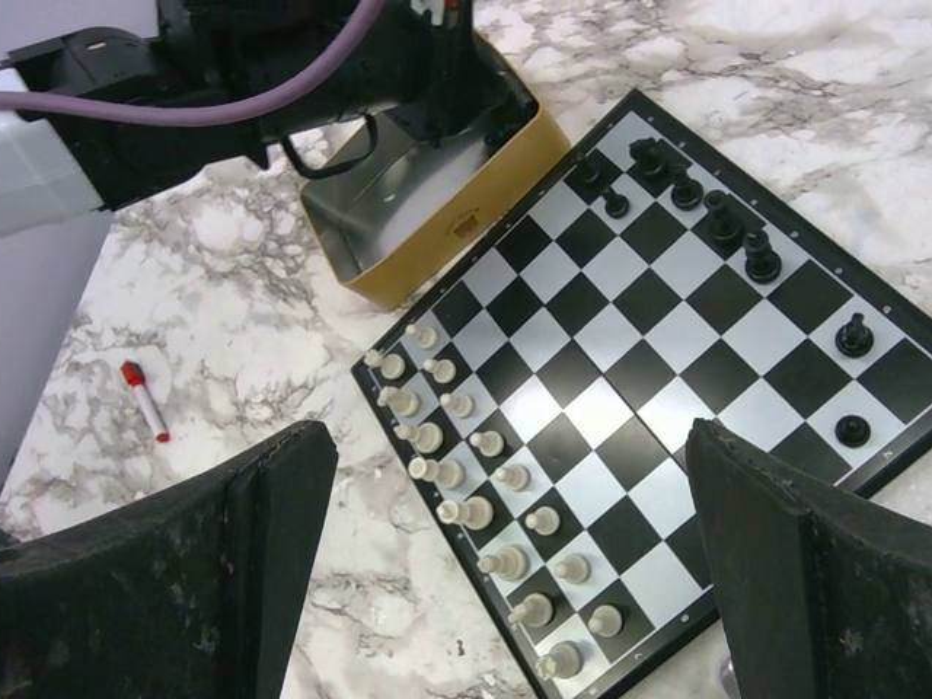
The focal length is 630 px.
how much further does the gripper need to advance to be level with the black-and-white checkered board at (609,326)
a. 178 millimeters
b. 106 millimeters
a
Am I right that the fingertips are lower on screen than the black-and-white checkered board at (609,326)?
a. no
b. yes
b
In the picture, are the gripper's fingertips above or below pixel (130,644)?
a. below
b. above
b
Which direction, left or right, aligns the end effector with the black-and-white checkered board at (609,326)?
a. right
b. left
a
